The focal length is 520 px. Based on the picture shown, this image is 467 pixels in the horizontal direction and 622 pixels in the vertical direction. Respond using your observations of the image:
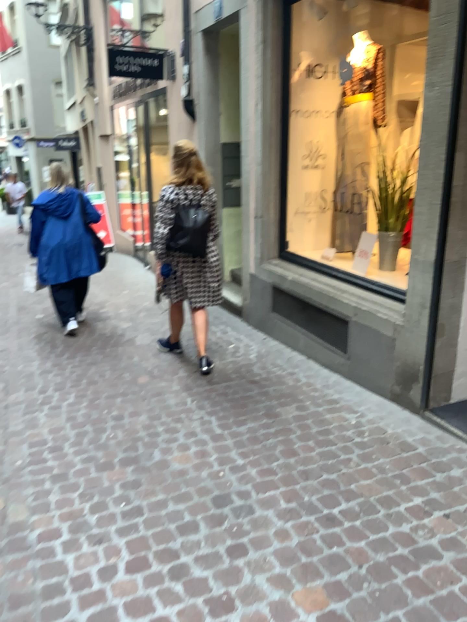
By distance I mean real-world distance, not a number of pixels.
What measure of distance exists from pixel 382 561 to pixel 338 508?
1.08 feet

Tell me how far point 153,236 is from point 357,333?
1.53 m

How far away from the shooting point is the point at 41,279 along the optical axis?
4.78 m

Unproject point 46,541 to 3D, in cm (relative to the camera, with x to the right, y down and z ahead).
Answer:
(-74, 94, 207)

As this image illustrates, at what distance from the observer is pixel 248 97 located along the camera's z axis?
4172 mm

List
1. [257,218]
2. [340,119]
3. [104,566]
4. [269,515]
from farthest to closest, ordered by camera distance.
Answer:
[257,218], [340,119], [269,515], [104,566]

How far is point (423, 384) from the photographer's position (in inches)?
112

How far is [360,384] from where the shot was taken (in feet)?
11.1

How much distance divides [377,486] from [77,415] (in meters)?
1.80

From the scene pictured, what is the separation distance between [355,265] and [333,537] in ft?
7.78

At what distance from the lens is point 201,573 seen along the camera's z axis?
1844 millimetres

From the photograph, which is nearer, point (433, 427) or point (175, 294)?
point (433, 427)

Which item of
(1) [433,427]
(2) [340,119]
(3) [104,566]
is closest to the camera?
(3) [104,566]

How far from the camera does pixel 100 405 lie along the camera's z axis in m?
3.29

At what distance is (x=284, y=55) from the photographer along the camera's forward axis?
4.17 metres

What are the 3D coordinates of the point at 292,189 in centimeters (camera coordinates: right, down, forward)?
(52, -101, 459)

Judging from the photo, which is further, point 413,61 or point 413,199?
point 413,61

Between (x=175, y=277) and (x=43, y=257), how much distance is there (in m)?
1.69

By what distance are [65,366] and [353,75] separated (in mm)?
3071

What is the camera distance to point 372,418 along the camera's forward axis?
2924mm

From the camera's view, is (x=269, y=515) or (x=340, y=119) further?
(x=340, y=119)

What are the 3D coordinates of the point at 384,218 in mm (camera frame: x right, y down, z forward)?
(1098, -619, 3775)

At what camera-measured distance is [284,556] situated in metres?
1.91
